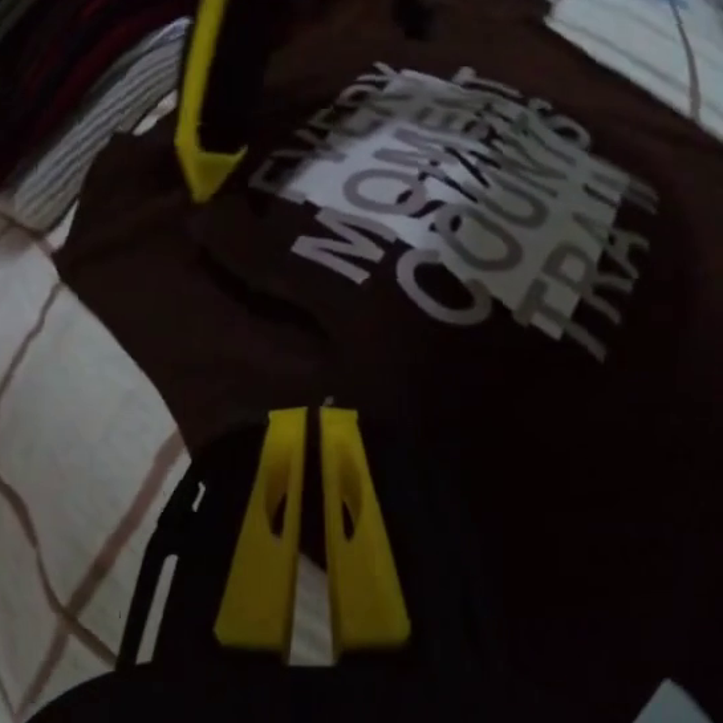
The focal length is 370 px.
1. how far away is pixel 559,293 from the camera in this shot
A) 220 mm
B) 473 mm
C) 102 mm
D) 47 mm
A)
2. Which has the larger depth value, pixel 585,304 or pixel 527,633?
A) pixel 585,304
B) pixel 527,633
A)
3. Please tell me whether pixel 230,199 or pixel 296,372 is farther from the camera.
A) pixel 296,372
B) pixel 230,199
B)
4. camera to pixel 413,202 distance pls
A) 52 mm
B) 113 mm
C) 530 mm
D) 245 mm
D)
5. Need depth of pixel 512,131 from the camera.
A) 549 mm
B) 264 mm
B)
